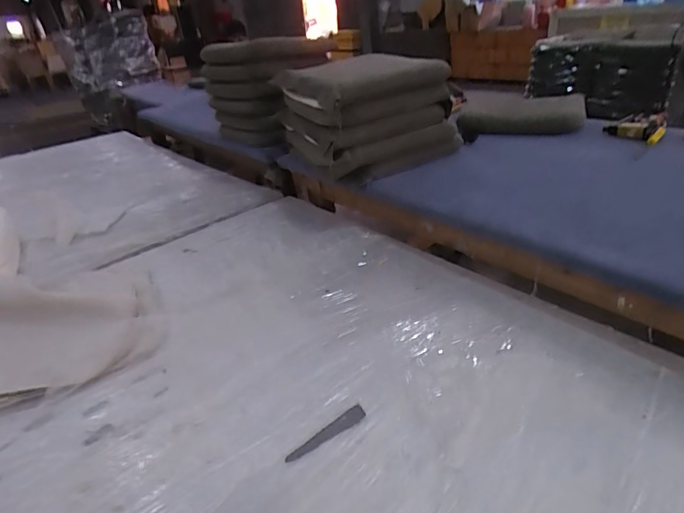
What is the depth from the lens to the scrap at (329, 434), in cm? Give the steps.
Edge pixels: (285, 462), (361, 406)
Actual size parallel to the image plane ≈ 15.9 cm
Apparent size = √((361 − 285)² + (462 − 406)²) = 94 px
Focal length ≈ 440 px
Distance = focal length × actual size / apparent size = 440 × 15.9 / 94 = 74.4 cm
